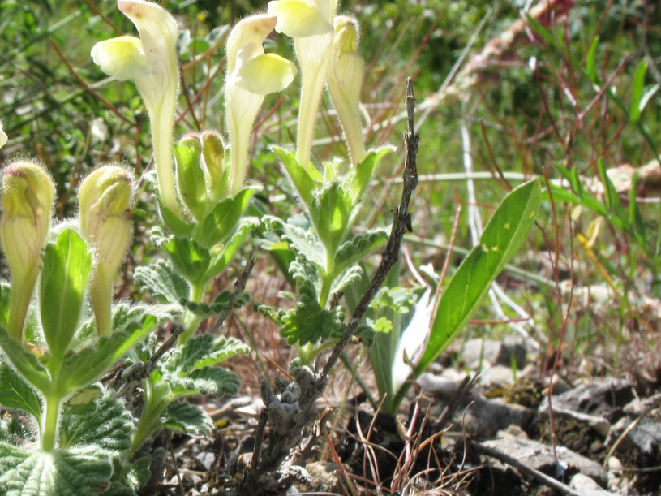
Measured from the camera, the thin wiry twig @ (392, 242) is 19.0 cm away.
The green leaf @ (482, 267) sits 26.4 cm from the camera.
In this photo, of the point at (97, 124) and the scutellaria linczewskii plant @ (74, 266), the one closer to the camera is the scutellaria linczewskii plant @ (74, 266).
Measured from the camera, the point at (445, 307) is 26.7 cm away.
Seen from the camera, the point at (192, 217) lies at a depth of 20.3 cm.
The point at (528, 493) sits 25.6 cm from the camera.
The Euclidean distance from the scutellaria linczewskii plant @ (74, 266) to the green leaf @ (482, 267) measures 12.1 cm.
